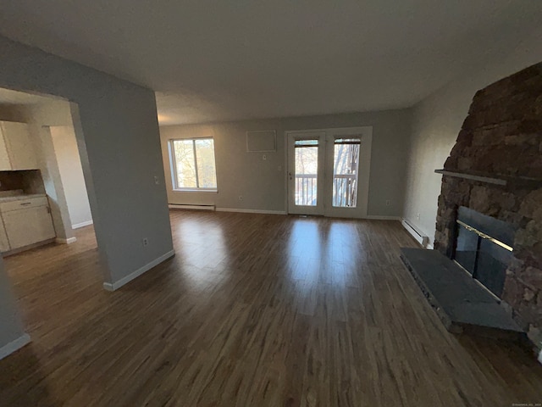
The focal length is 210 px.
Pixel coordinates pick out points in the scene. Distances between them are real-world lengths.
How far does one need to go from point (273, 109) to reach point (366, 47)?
2.58 metres

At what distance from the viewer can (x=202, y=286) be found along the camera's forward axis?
254 cm

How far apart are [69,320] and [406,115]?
19.8ft

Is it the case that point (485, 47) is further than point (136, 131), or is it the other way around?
point (136, 131)

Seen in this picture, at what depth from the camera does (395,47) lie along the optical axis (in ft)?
5.98

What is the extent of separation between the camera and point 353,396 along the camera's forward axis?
1.32 meters

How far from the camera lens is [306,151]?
5.14 metres

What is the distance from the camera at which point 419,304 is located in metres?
2.11

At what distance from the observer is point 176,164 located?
6.36 metres

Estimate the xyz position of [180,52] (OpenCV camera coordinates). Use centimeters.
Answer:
(-77, -129, 183)

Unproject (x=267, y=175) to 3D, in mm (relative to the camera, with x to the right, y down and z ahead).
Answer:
(-98, -709, 5523)

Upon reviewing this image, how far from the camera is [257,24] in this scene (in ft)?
4.83

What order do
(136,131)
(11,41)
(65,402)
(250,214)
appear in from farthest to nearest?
(250,214) > (136,131) > (11,41) > (65,402)

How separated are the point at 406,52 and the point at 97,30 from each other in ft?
8.14

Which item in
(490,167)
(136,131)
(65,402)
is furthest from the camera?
(136,131)

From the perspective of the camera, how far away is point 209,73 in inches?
90.6

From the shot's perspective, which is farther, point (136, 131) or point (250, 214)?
point (250, 214)

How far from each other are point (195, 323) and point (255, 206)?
400cm

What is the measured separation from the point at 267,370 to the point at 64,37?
111 inches

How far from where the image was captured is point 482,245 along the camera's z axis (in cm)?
218

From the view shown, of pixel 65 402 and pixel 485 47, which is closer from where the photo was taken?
pixel 65 402

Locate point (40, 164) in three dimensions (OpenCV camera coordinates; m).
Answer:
(-3.93, -0.67, 3.65)

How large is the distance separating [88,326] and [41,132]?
137 inches
